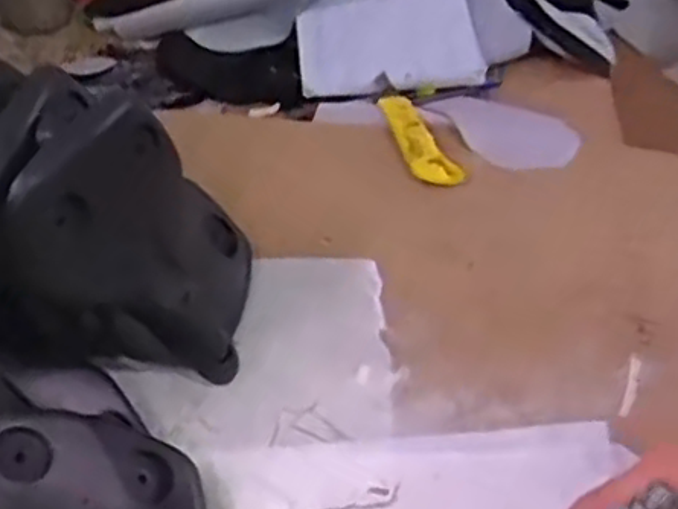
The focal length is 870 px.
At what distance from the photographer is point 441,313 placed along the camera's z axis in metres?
0.750

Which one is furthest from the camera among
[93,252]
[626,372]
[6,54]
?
[6,54]

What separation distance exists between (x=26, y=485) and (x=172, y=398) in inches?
7.12

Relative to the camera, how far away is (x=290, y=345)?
0.770 metres

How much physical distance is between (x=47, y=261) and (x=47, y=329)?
0.352 ft

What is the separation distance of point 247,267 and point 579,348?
310 millimetres

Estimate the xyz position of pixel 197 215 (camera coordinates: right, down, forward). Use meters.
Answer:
(-0.123, -0.034, 0.754)

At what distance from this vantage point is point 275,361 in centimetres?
75.7

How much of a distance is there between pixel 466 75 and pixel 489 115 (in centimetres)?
16.5

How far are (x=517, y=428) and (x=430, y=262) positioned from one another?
0.182 metres

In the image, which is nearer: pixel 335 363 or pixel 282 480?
pixel 282 480

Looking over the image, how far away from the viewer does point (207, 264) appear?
2.452ft

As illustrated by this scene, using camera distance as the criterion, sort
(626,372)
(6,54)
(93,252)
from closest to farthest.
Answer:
(93,252) < (626,372) < (6,54)

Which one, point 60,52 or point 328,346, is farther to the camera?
point 60,52

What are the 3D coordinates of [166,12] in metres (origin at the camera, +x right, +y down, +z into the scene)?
(-0.224, -0.314, 1.127)

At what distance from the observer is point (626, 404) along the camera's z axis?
70.2 centimetres

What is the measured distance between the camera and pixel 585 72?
104.8 cm

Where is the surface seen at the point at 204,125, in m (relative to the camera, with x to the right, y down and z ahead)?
(-0.155, -0.149, 1.006)

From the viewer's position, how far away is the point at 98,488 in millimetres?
592

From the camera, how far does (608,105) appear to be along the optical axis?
1.038 metres

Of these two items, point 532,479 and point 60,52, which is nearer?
point 532,479

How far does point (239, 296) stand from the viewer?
0.785 m

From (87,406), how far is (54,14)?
2.214ft
